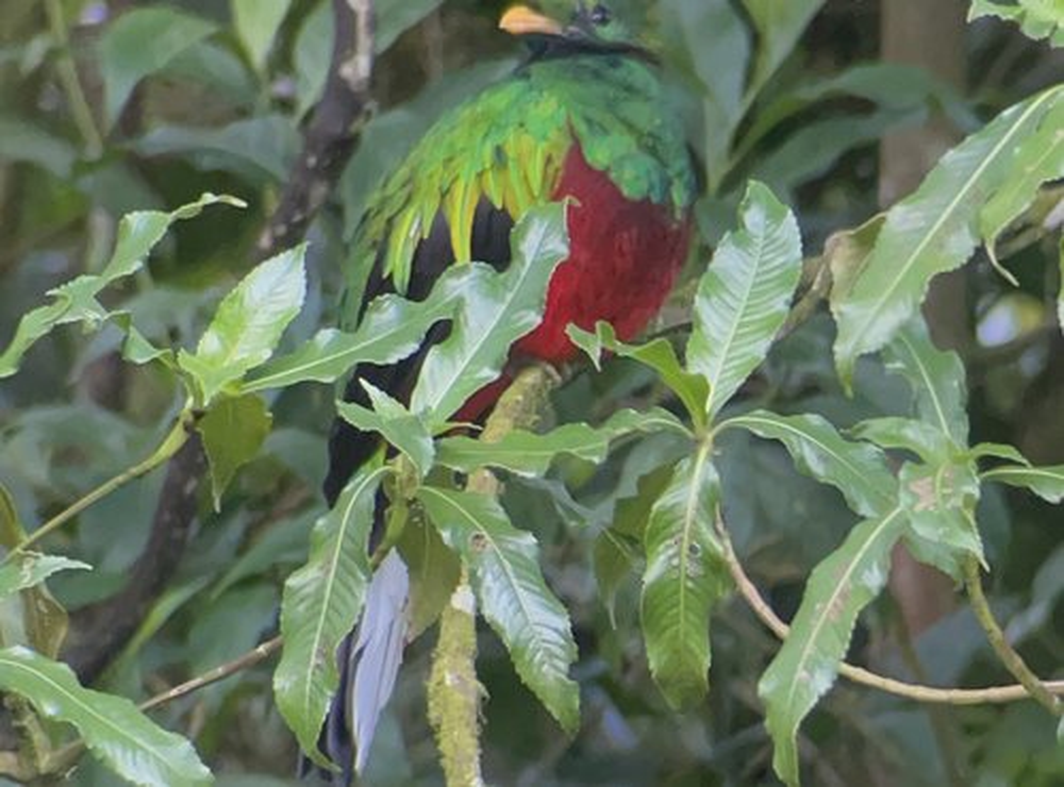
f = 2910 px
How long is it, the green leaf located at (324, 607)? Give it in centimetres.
10.5 cm
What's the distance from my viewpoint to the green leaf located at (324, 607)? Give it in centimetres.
106.0 cm
